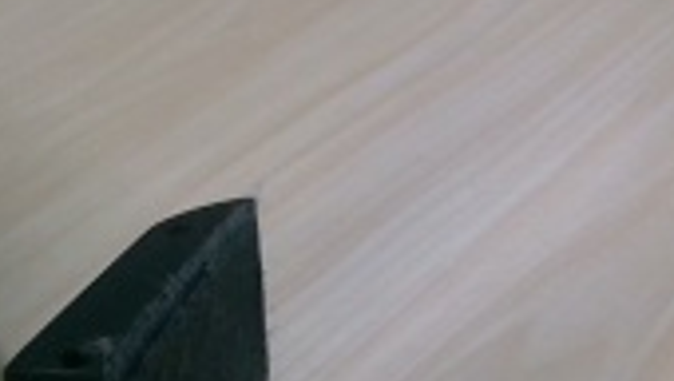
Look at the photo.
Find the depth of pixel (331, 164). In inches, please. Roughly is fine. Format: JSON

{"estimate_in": 12}

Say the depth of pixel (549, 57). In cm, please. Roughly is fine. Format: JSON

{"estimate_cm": 32}

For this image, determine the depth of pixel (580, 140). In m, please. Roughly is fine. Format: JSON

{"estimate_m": 0.30}

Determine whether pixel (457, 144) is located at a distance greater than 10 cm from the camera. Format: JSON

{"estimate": true}

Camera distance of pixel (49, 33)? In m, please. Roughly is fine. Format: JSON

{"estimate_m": 0.35}

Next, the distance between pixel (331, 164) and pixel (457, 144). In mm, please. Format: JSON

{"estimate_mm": 45}

